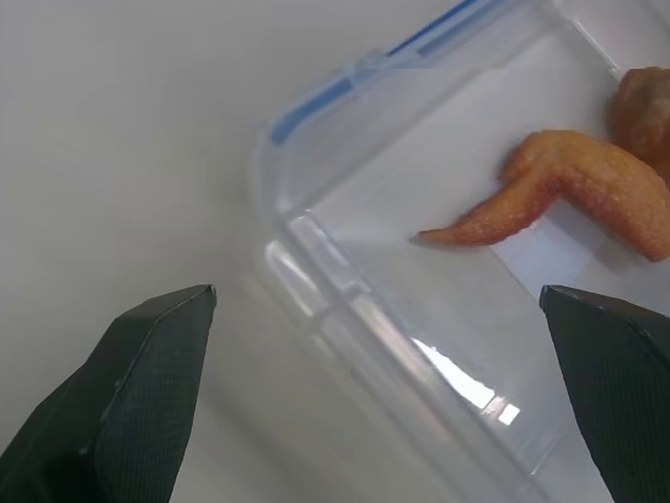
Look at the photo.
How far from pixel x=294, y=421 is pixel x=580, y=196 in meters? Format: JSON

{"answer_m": 0.130}

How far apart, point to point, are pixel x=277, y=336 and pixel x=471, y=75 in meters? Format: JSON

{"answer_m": 0.122}

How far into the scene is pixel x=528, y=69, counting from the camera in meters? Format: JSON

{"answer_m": 0.191}

